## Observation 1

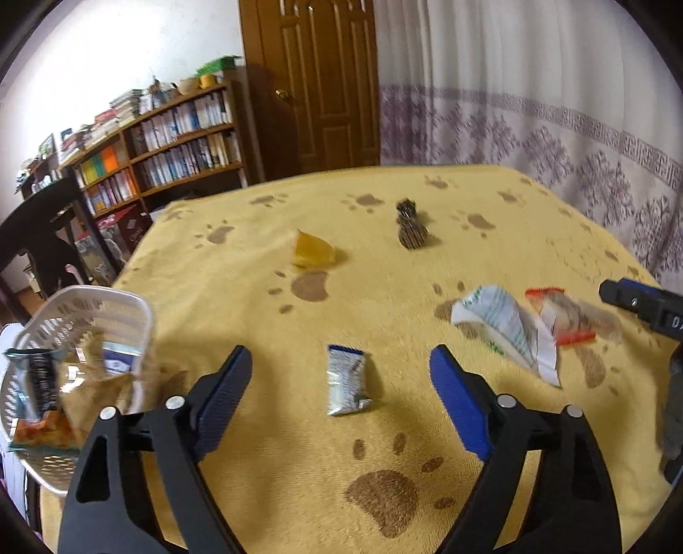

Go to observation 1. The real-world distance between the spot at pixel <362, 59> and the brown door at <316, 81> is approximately 33 centimetres.
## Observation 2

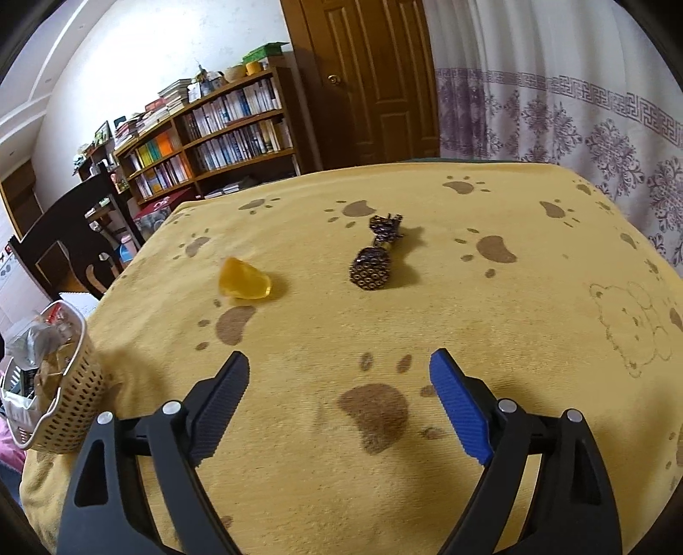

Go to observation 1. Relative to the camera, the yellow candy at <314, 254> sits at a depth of 26 centimetres.
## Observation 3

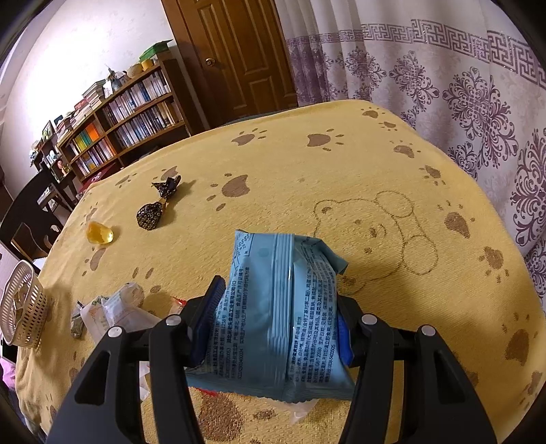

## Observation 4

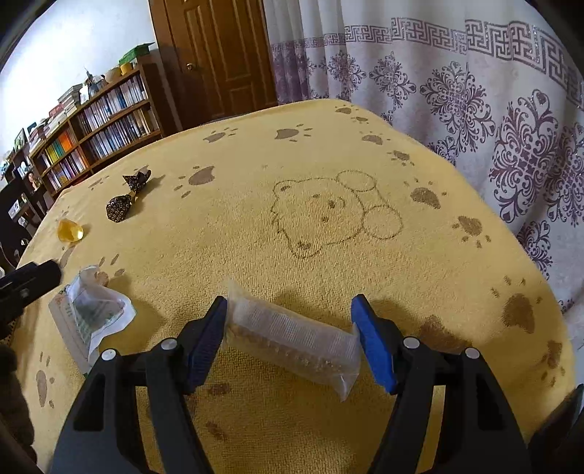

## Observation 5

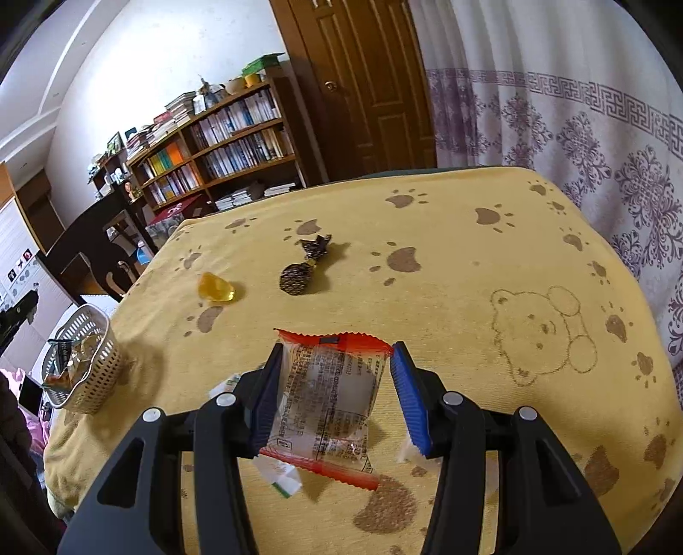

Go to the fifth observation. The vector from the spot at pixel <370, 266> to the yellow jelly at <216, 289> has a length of 19 centimetres.
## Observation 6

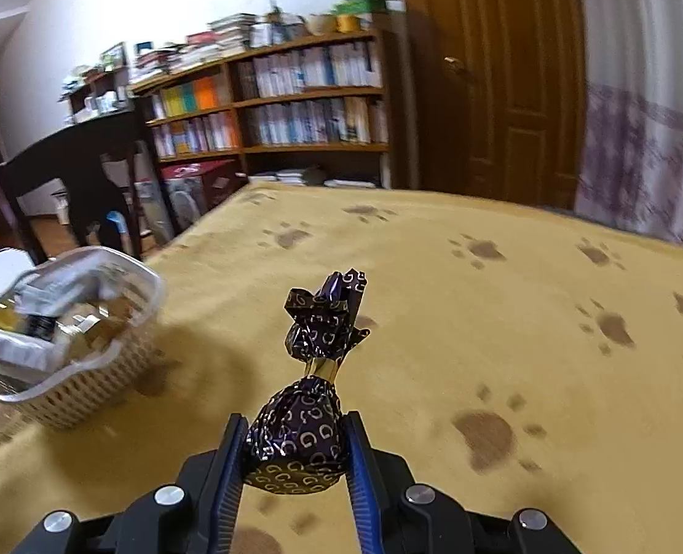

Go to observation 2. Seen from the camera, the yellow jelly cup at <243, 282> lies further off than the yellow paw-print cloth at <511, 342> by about 7 centimetres.
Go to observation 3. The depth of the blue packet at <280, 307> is 9 centimetres.
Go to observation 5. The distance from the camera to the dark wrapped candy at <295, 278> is 28 centimetres.
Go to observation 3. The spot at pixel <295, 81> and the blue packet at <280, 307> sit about 145 centimetres from each other.
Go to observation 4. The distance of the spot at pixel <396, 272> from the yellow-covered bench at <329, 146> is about 19 centimetres.
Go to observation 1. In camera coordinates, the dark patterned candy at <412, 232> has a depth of 27 centimetres.
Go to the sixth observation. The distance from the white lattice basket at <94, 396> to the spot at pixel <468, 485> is 26 centimetres.
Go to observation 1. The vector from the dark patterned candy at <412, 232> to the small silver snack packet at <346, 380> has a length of 18 centimetres.
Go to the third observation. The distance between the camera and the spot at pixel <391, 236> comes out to 16 centimetres.
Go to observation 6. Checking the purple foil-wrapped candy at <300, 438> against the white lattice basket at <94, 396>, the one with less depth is the purple foil-wrapped candy.
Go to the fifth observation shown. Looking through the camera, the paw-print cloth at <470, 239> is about 28 centimetres away.
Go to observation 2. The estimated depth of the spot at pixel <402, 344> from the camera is 17 centimetres.
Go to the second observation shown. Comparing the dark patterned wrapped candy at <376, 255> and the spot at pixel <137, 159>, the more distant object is the spot at pixel <137, 159>.
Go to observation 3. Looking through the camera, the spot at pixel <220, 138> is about 38 centimetres away.
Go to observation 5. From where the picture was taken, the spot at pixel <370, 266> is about 29 centimetres away.
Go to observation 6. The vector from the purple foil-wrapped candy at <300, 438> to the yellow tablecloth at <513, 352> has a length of 22 centimetres.
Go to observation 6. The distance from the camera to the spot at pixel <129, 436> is 22 centimetres.
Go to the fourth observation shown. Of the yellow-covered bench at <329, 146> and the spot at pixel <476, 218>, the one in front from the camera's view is the spot at pixel <476, 218>.
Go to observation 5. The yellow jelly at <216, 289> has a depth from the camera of 30 centimetres.
